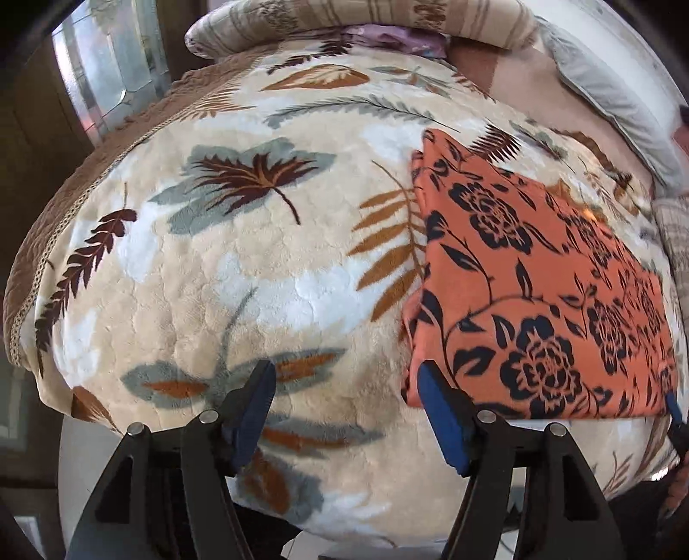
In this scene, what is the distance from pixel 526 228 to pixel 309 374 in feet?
0.676

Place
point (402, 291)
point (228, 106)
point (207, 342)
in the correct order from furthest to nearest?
1. point (228, 106)
2. point (402, 291)
3. point (207, 342)

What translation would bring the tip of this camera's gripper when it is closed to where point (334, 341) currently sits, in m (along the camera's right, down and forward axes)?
(-0.005, -0.009, 0.014)

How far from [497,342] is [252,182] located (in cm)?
21.2

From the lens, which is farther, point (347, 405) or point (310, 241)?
point (310, 241)

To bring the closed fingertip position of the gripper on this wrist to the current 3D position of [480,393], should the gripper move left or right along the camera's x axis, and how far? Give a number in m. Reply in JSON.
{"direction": "right", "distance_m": 0.074}

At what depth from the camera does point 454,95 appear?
34.3 centimetres

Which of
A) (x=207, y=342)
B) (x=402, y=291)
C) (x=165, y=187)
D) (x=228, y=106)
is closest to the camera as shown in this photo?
(x=207, y=342)

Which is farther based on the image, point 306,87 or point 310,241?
point 306,87

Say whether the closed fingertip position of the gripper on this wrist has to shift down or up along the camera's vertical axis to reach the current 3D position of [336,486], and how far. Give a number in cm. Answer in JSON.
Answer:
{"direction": "down", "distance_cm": 6.9}

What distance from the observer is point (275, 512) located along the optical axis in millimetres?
112

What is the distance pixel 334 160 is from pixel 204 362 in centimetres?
19.3

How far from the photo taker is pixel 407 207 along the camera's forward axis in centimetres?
19.9

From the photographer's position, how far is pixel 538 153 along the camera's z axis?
0.990 feet

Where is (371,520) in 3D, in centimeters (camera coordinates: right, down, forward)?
(1.6, 12.6, 10.9)

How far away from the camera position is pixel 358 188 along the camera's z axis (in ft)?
0.664

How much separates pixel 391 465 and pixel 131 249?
0.235 metres

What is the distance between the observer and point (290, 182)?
0.647 feet

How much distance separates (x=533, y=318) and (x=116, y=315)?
29.0cm

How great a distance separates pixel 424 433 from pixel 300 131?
28.6 centimetres

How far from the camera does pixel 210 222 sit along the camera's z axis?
0.173 m

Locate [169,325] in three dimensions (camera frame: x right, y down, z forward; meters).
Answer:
(-0.111, 0.019, 0.142)

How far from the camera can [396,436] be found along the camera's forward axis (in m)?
0.128

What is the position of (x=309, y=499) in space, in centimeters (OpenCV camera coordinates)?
(-1.9, 11.3, 11.5)

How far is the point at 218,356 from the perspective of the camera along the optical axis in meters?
0.138

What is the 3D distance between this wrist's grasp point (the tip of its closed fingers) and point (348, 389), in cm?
1.6

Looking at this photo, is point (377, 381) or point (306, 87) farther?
point (306, 87)
